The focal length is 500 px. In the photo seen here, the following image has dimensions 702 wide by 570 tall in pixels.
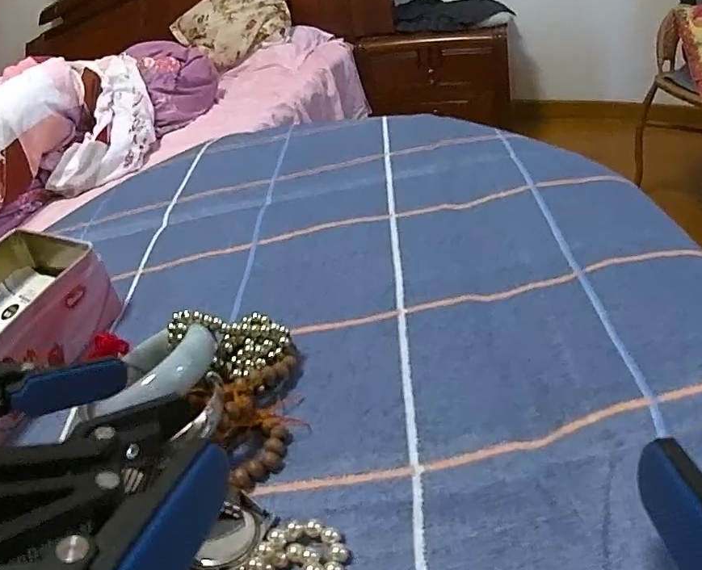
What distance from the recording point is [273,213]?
35.2cm

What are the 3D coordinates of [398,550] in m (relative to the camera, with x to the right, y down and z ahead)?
(0.013, 0.088, 0.148)

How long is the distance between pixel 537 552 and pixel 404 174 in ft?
0.909

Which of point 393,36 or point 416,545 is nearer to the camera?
point 416,545

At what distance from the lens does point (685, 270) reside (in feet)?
0.686

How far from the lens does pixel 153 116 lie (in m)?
1.141

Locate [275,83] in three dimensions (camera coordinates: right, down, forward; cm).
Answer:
(-24.0, -59.6, 138.5)

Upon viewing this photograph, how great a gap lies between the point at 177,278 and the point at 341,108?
4.274ft

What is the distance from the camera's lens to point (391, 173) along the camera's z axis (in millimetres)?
359

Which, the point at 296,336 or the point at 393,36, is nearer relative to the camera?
the point at 296,336

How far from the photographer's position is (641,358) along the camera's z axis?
176 millimetres

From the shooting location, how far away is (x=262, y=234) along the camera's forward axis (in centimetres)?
33.4

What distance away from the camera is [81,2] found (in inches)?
76.72

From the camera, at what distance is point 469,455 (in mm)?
169

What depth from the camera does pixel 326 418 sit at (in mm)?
203

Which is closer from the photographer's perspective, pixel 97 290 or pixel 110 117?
pixel 97 290

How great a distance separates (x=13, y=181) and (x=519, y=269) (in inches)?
43.54

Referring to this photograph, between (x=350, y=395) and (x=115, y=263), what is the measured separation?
244 millimetres

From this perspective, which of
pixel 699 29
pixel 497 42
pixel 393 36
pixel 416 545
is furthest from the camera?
pixel 393 36

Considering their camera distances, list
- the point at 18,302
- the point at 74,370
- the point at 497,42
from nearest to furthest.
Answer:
the point at 74,370, the point at 18,302, the point at 497,42

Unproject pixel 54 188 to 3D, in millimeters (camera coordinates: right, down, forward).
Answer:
(-697, -224, 990)

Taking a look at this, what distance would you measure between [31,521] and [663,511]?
146 mm

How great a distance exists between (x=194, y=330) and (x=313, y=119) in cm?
122.0
